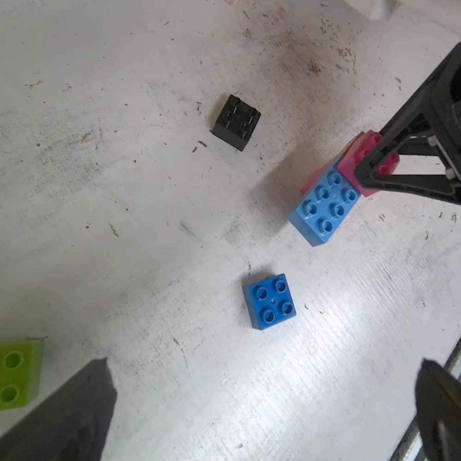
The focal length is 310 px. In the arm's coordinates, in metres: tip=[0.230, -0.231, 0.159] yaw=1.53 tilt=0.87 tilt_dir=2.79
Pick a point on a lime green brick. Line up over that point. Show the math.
Lime green brick: pixel (3, 368)
Going straight down, the gripper lands at: (194, 344)
Error right in the image ≈ -0.107 m
Error up in the image ≈ -0.008 m
Image right, in the arm's axes = (cos(yaw), sin(yaw)) = (cos(1.53), sin(1.53)) = (0.041, 0.999)
Image up, in the arm's axes = (-sin(yaw), cos(yaw)) = (-0.999, 0.041)
Move = error right × image right + error up × image up = -0.107 × (0.041, 0.999) + (-0.008) × (-0.999, 0.041) = (0.004, -0.107) m
Target = tip + move = (0.230, -0.231) + (0.004, -0.107) = (0.234, -0.338) m
Distance to move = √(0.004² + (-0.107)²) = 0.107 m
Lined up before the move (within 0.02 m)? 0.107 ≥ 0.02, so no
